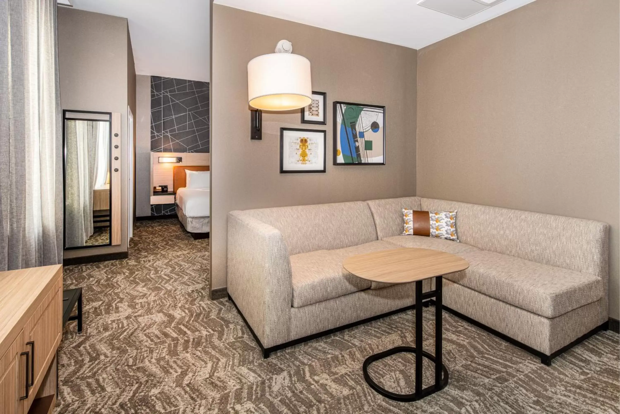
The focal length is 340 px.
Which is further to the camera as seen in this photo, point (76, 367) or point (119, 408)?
point (76, 367)

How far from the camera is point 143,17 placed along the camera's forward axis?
13.1 ft

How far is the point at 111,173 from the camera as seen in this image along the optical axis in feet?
13.3

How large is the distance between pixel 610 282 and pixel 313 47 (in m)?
3.11

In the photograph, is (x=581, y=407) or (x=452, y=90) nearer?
(x=581, y=407)

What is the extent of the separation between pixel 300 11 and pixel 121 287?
3.03 metres

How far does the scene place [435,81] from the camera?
12.4 feet

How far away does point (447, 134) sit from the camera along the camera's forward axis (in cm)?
367

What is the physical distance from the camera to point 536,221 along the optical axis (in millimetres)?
2686

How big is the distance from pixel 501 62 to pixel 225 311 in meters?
3.27

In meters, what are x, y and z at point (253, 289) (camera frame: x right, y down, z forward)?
(-0.38, 0.55, 2.28)

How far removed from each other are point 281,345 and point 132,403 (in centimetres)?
85

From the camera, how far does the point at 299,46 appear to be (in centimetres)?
325

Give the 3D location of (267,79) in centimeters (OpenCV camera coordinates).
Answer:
(-27, -81, 220)

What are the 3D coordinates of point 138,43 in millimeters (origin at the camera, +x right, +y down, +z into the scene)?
(-2475, -2350, 4953)

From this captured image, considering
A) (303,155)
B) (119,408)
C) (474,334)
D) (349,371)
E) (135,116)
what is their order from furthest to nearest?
(135,116) > (303,155) > (474,334) > (349,371) > (119,408)

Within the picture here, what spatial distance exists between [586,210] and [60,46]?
17.1 ft

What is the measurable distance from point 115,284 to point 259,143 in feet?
6.48

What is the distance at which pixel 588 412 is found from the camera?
1.64m

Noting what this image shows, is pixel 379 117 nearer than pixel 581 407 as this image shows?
No

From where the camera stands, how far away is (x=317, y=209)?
3.10 meters

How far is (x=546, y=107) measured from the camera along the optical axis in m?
2.80

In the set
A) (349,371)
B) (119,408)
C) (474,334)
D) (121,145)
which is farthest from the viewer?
(121,145)
